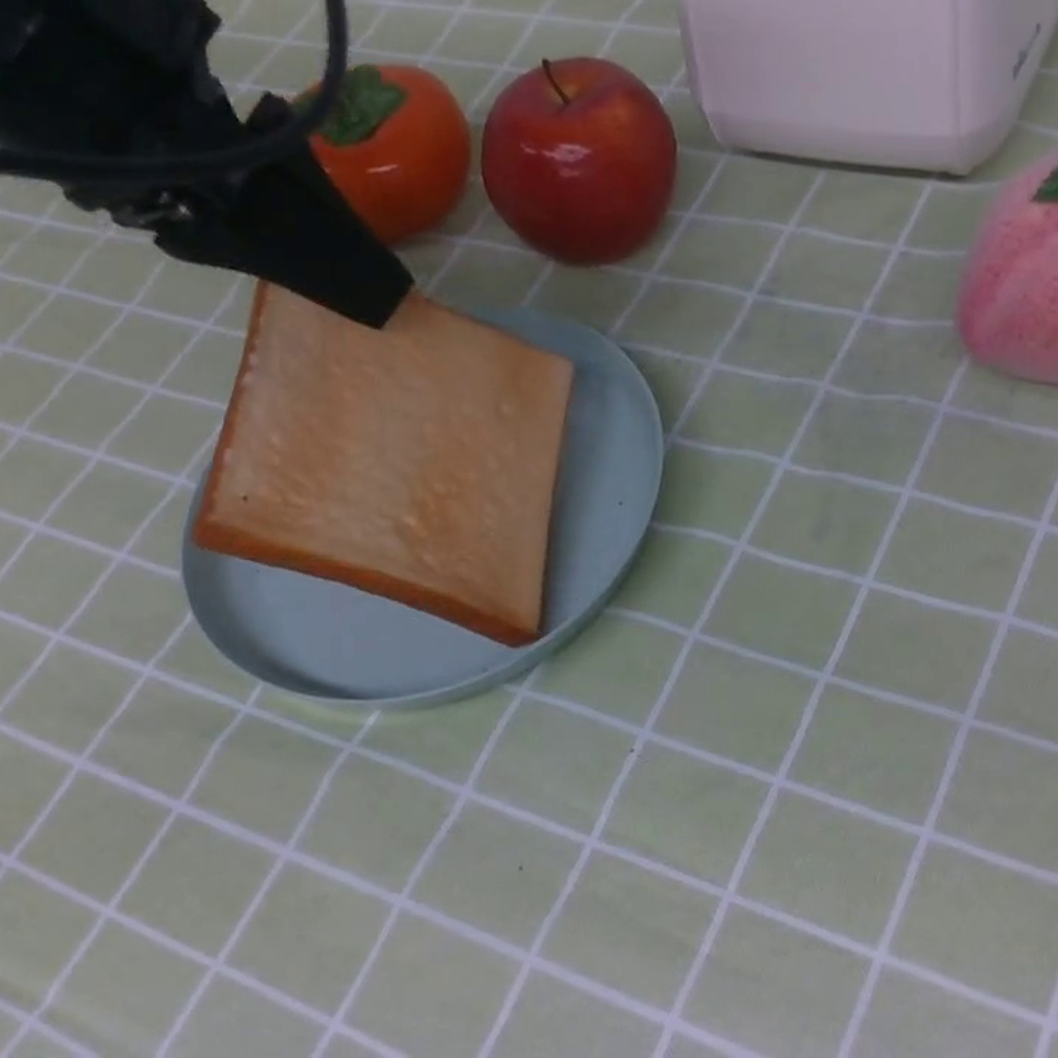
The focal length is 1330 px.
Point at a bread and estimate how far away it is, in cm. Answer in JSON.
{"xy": [391, 438], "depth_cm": 45.3}
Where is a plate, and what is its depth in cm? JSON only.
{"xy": [319, 637], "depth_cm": 49.1}
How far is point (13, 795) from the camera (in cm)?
48.4
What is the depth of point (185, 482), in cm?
55.9
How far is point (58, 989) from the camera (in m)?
0.434
